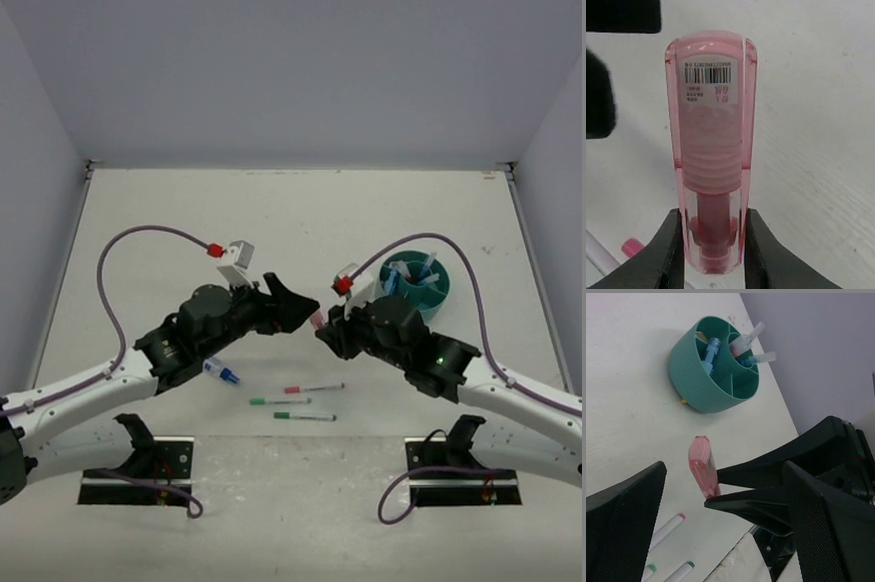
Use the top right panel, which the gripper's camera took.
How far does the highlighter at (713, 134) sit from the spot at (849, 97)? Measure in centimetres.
around 21cm
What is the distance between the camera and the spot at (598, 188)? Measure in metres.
around 0.32m
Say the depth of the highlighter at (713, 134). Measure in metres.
around 0.12m
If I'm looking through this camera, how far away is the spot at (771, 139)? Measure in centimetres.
around 31cm
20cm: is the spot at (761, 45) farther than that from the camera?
yes
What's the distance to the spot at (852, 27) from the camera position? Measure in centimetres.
around 32cm
